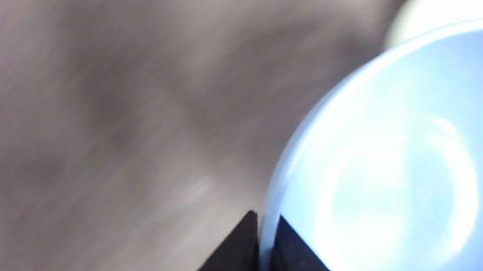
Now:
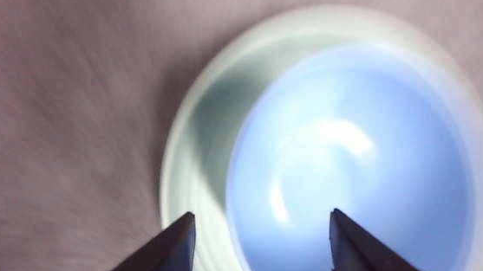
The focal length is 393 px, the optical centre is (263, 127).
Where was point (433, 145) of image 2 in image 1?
out of view
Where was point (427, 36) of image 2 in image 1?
out of view
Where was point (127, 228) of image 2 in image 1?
hidden
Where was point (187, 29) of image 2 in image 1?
out of view
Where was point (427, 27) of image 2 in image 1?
out of view
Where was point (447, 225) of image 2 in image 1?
out of view
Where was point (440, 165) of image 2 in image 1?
out of view
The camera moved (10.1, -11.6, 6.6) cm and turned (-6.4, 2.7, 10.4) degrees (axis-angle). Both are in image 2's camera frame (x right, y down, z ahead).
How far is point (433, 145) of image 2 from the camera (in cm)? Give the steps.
In image 1: out of view, so can't triangulate
Depth: about 23.3 cm
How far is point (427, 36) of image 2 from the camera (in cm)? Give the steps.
In image 1: out of view, so can't triangulate
Depth: about 27.7 cm
